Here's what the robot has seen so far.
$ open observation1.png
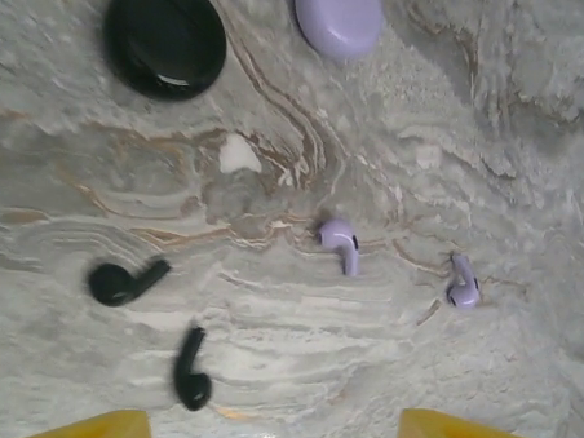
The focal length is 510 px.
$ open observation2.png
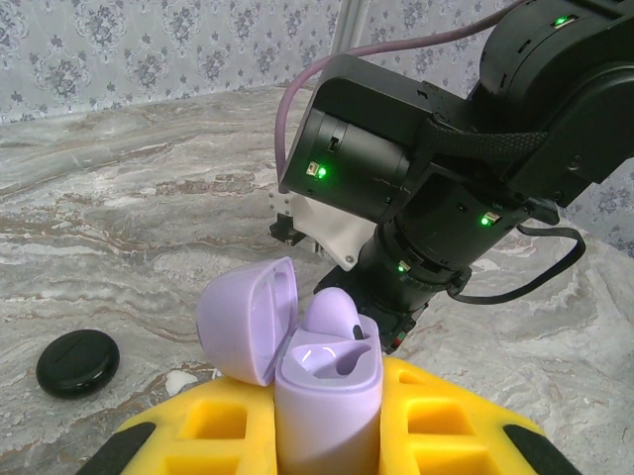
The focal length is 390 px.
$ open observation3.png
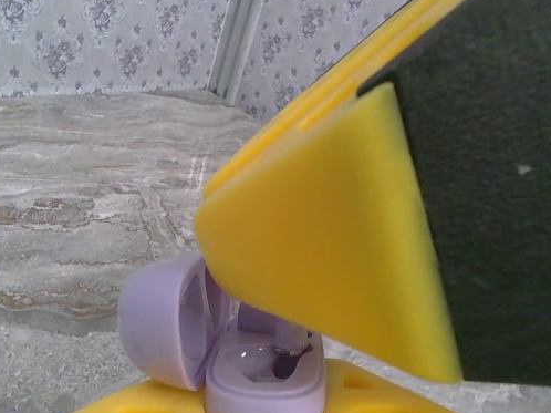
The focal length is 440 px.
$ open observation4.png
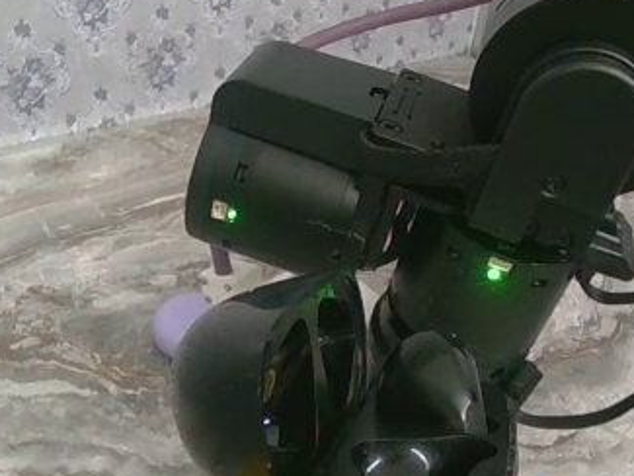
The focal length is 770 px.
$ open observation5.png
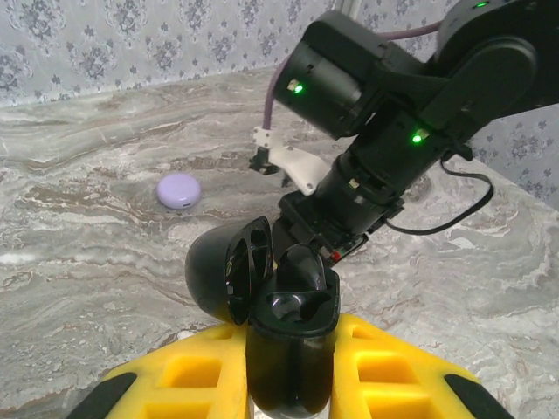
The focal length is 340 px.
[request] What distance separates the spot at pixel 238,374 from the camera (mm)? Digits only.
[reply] 59
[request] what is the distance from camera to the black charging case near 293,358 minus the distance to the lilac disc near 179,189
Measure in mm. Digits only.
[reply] -324
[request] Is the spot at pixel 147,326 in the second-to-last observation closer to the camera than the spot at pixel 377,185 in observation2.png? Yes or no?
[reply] No
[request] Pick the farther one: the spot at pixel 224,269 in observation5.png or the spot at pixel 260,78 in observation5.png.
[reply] spot at pixel 260,78 in observation5.png
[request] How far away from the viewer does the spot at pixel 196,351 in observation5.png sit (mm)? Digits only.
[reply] 66
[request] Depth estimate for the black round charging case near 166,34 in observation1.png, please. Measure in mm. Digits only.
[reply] 185
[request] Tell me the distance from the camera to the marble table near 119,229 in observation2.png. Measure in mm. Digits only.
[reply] 380
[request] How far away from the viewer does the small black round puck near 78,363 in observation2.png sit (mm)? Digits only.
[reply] 258
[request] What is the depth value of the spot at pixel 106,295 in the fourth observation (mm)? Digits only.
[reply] 487
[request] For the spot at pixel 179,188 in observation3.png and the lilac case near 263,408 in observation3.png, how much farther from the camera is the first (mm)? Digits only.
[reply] 395
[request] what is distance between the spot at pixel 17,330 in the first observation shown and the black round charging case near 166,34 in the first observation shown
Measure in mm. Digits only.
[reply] 117
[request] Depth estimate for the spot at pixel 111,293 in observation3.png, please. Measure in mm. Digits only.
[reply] 303
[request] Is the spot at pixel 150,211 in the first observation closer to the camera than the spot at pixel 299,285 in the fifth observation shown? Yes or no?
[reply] No
